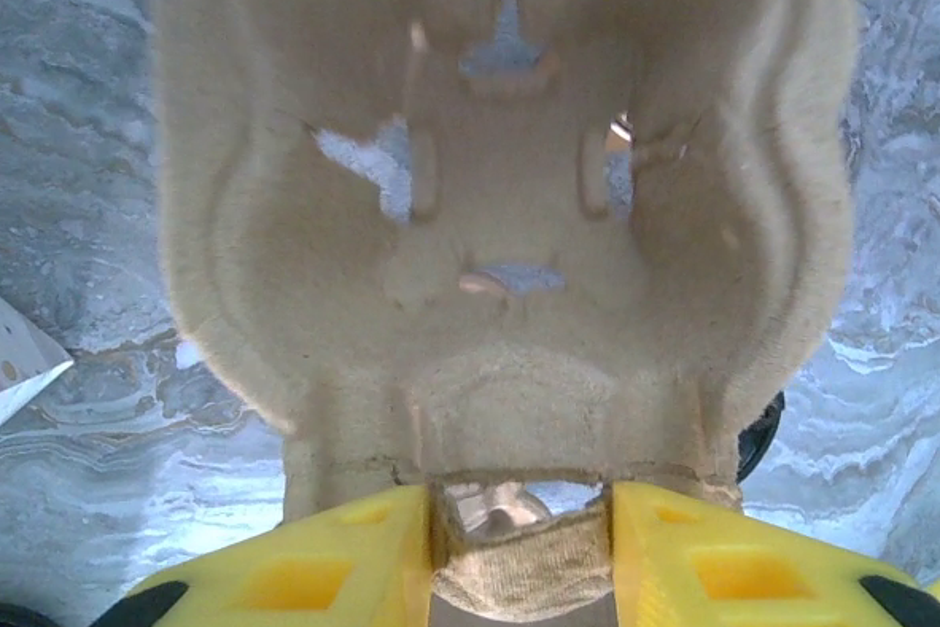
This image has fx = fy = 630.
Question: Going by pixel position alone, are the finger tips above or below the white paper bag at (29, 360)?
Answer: Below

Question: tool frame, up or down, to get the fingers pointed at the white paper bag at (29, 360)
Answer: Down

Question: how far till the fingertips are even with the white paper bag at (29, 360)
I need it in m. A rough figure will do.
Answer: 0.13 m

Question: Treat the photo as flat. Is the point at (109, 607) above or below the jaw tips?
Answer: Below

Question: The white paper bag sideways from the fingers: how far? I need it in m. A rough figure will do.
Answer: Left 0.18 m

